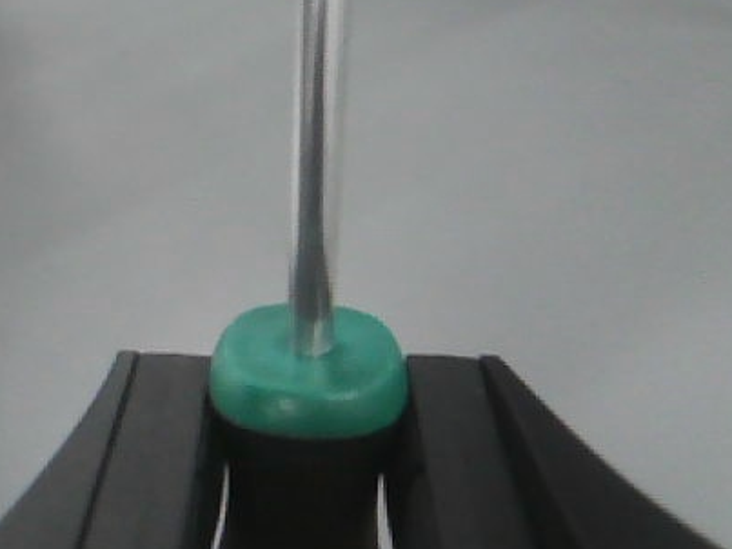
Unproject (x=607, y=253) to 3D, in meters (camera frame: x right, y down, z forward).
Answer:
(0.399, -0.037, 1.524)

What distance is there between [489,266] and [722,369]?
373 mm

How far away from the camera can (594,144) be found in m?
1.694

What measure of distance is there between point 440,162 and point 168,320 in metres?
0.581

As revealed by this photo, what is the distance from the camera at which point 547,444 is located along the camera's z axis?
8.9cm

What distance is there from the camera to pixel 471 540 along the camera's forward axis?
0.081 meters

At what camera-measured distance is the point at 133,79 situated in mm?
1857

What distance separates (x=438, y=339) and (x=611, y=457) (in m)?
0.294

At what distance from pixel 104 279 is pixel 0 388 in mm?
241

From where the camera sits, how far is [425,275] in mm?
1498

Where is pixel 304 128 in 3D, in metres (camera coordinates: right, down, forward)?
(-0.007, -0.016, 0.098)

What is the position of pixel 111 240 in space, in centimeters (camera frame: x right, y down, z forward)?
(-44.7, -5.8, 156.3)

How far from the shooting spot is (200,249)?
154.6 centimetres

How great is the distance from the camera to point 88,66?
74.36 inches

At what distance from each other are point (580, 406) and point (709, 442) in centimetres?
17.3

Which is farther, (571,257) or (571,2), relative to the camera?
(571,2)

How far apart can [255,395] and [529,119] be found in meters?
1.709

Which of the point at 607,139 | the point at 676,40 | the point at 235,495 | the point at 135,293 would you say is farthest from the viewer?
the point at 676,40

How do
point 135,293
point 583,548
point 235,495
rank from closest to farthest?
point 583,548 < point 235,495 < point 135,293

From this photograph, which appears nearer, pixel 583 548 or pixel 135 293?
pixel 583 548

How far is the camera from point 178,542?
0.253 ft

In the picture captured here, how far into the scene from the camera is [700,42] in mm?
1887

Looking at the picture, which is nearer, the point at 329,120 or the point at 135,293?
the point at 329,120
